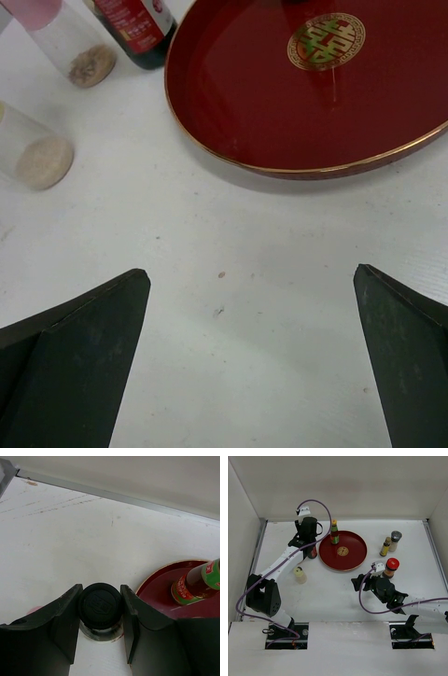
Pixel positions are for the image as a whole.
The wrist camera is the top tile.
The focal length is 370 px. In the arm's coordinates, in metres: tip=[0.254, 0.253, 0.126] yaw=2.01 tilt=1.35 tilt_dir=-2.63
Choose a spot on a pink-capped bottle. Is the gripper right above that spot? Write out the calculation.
Pink-capped bottle: pixel (67, 42)
Spot straight below the gripper: (308, 326)
Error right in the image ≈ -0.221 m
Error up in the image ≈ 0.295 m
Image right, in the arm's axes = (cos(yaw), sin(yaw)) = (cos(2.01), sin(2.01)) = (-0.425, 0.905)
Image up, in the arm's axes = (-sin(yaw), cos(yaw)) = (-0.905, -0.425)
Move = error right × image right + error up × image up = -0.221 × (-0.425, 0.905) + 0.295 × (-0.905, -0.425) = (-0.173, -0.325) m
New position = tip + move = (0.254, 0.253) + (-0.173, -0.325) = (0.081, -0.072) m
Distance to move = √((-0.173)² + (-0.325)²) = 0.368 m
Lined up (within 0.02 m)? 0.368 ≥ 0.02, so no
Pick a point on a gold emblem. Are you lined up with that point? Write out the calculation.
Gold emblem: pixel (327, 40)
Spot straight below the gripper: (308, 326)
Error right in the image ≈ 0.037 m
Error up in the image ≈ 0.246 m
Image right, in the arm's axes = (cos(yaw), sin(yaw)) = (cos(2.01), sin(2.01)) = (-0.425, 0.905)
Image up, in the arm's axes = (-sin(yaw), cos(yaw)) = (-0.905, -0.425)
Move = error right × image right + error up × image up = 0.037 × (-0.425, 0.905) + 0.246 × (-0.905, -0.425) = (-0.238, -0.071) m
New position = tip + move = (0.254, 0.253) + (-0.238, -0.071) = (0.016, 0.182) m
Distance to move = √((-0.238)² + (-0.071)²) = 0.248 m
Lined up (within 0.02 m)? 0.248 ≥ 0.02, so no
